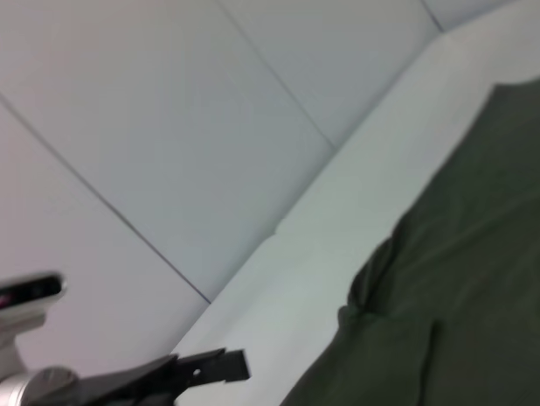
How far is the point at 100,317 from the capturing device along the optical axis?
0.82 meters

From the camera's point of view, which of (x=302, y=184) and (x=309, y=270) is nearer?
(x=309, y=270)

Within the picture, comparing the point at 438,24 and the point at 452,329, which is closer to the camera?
the point at 452,329

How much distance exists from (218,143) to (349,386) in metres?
0.55

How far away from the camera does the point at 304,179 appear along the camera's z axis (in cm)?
100.4

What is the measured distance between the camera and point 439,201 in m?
0.61

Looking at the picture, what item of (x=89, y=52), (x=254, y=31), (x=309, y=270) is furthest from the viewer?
(x=254, y=31)

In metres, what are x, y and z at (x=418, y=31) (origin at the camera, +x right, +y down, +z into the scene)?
(0.318, -0.369, 1.148)

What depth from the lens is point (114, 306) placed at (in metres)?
0.83

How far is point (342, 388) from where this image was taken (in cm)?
46.3

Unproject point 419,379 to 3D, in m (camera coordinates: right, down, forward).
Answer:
(0.117, 0.137, 0.415)

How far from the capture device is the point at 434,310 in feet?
1.53

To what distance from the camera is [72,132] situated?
2.619 ft

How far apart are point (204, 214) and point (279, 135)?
0.687 feet

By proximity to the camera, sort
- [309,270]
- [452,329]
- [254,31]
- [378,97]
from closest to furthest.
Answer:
[452,329]
[309,270]
[254,31]
[378,97]

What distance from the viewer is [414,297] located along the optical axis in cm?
49.8

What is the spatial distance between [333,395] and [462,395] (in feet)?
0.40

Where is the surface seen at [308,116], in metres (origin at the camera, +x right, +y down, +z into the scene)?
(0.073, -0.165, 1.013)

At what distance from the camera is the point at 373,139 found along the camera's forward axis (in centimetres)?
93.6

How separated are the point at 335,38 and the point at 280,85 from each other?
16.2 centimetres

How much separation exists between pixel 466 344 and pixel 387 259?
167 millimetres

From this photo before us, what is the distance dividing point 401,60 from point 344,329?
77.9 centimetres

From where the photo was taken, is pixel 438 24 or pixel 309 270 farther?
pixel 438 24
